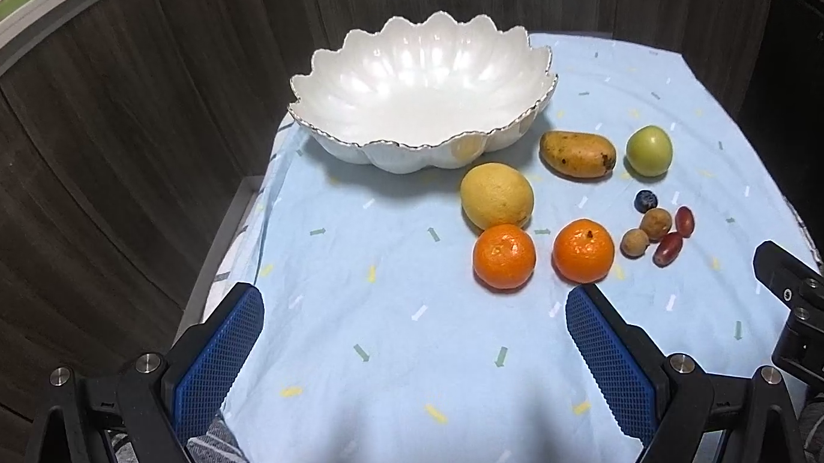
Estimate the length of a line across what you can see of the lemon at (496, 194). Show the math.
Actual span ≈ 5.5 cm
Edges: (461, 200), (532, 189)
Span in the image = √((532 − 461)² + (200 − 189)²) = 72 px
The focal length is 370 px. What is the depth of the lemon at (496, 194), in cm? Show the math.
Depth = focal length × actual span / span in the image = 370 × 5.5 / 72 = 28.3 cm
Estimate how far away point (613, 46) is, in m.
0.482
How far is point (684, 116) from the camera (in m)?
0.352
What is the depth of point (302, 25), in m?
0.673
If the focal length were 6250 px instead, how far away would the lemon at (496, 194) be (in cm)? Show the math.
Depth = focal length × actual span / span in the image = 6250 × 5.5 / 72 = 477.4 cm
